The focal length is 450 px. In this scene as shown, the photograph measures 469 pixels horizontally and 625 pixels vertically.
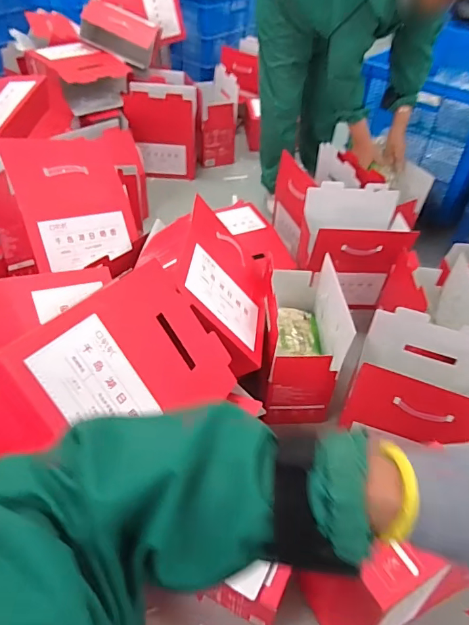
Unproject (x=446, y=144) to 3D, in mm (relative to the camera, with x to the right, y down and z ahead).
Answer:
(885, -701, 1884)

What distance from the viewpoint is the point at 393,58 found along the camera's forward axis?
1.571 metres

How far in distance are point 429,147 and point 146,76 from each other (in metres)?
1.367

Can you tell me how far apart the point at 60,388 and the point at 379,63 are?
5.922 ft

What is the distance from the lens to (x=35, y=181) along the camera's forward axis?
1.064 metres

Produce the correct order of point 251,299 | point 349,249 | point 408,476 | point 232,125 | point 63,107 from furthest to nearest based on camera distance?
1. point 232,125
2. point 63,107
3. point 349,249
4. point 251,299
5. point 408,476

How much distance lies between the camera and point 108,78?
2002 mm

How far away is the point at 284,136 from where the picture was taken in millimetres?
1853

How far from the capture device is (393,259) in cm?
140.8

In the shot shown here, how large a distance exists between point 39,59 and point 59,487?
2.208 m

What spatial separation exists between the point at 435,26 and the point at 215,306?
1243mm

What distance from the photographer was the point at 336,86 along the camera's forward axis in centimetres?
153.1

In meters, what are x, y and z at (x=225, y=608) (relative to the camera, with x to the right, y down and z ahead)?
(-0.018, 0.605, 0.923)

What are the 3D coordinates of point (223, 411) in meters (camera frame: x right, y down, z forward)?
(-0.006, 0.055, 0.247)

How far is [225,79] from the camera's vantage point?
226.6cm

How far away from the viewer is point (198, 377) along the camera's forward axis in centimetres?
83.8

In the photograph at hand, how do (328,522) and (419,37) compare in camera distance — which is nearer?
(328,522)

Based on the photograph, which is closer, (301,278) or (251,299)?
(251,299)

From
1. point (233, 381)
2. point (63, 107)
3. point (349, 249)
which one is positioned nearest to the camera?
point (233, 381)

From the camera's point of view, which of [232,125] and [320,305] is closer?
[320,305]

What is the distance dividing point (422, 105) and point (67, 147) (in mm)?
1584

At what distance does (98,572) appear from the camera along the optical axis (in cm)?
21.8

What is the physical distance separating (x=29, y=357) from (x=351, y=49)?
1.374m
